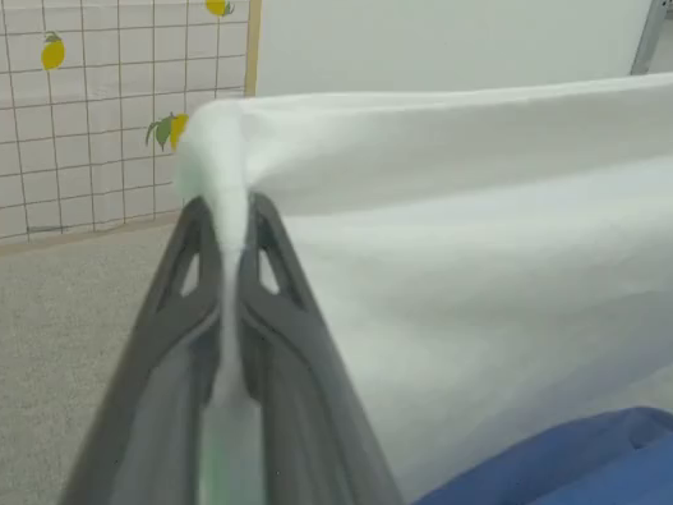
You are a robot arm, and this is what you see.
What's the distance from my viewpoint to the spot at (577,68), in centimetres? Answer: 156.4 cm
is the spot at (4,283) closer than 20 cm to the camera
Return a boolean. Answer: false
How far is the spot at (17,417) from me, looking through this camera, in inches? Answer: 10.9 in
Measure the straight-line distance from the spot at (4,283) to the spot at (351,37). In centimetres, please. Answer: 95.0 cm
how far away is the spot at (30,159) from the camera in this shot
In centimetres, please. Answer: 80.0 cm
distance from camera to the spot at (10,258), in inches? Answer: 15.2 in
